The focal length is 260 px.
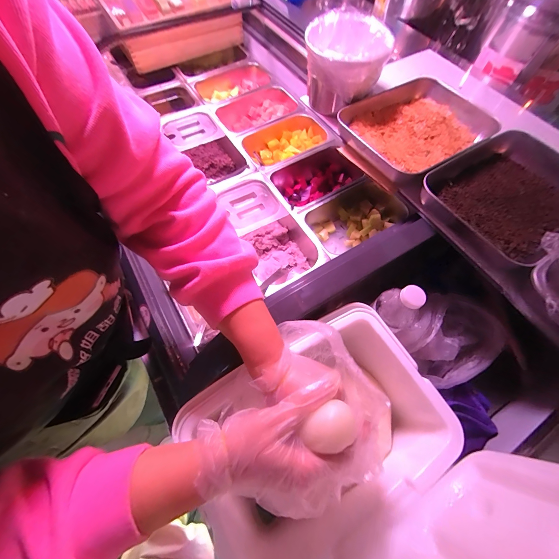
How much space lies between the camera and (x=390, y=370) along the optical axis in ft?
1.290

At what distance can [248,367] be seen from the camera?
0.285 meters

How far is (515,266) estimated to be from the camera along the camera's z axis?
35.8 centimetres

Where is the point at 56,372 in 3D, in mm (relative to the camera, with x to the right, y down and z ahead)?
(-205, 86, 241)

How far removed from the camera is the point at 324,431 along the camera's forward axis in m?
0.233

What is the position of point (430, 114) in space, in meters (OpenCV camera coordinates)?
(0.312, -0.341, 0.541)

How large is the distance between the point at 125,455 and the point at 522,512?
13.87 inches

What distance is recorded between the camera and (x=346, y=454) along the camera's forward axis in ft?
0.756

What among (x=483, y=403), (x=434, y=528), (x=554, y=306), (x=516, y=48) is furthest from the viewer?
(x=516, y=48)

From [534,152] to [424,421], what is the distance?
1.673ft

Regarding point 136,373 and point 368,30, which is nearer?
point 368,30

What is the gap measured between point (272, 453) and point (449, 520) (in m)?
0.203

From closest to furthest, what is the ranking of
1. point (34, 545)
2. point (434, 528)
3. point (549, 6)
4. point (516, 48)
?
point (34, 545) → point (434, 528) → point (549, 6) → point (516, 48)

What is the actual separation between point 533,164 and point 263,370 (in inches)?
23.67

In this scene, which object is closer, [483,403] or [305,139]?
[483,403]

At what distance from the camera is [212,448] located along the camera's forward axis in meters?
0.227

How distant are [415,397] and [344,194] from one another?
1.914ft

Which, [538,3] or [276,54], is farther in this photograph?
[276,54]

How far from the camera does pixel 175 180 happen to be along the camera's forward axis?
10.38 inches

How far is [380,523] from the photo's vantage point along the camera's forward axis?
29.2 centimetres

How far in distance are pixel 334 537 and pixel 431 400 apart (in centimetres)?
20.2

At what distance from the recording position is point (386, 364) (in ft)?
1.299

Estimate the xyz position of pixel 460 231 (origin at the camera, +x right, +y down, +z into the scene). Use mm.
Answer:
(273, -72, 394)
